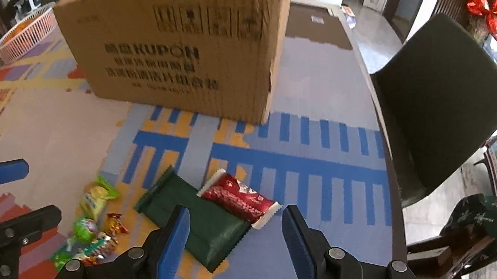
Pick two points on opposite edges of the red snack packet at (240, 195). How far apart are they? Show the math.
Actual size: about 2.5 cm
Endpoints: (231, 212), (247, 186)
Apparent size = sqrt((247 - 231)^2 + (212 - 186)^2) = 31 px
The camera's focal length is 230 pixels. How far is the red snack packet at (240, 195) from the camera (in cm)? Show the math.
Distance from the camera = focal length * actual size / apparent size = 230 * 2.5 / 31 = 18.5 cm
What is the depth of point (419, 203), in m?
0.920
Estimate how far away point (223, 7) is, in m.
0.127
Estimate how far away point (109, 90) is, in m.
0.242
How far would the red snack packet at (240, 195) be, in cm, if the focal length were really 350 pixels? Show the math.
Distance from the camera = focal length * actual size / apparent size = 350 * 2.5 / 31 = 28.2 cm
